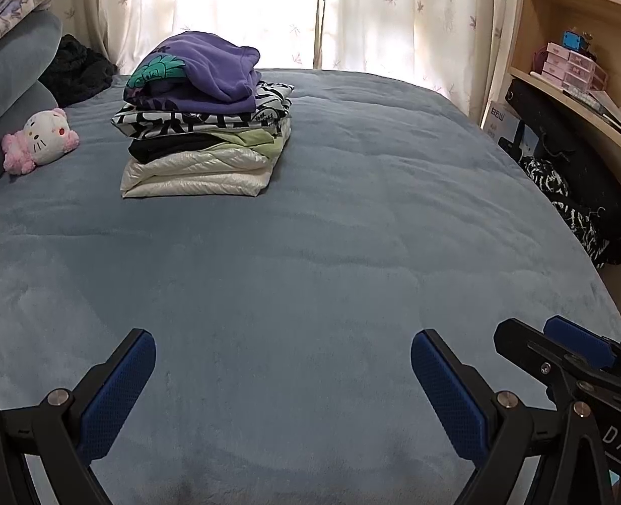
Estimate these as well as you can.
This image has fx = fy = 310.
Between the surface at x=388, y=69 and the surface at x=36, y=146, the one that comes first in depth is the surface at x=36, y=146.
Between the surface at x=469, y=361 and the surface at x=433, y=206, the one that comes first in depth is the surface at x=469, y=361.
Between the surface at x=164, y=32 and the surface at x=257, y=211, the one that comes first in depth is the surface at x=257, y=211.
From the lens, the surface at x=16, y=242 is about 36.5 cm away.
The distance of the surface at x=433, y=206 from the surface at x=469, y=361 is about 32.0 cm.
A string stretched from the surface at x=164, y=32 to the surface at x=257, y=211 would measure 117.0 cm.
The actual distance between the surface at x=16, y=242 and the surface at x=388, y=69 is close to 145.7 cm.
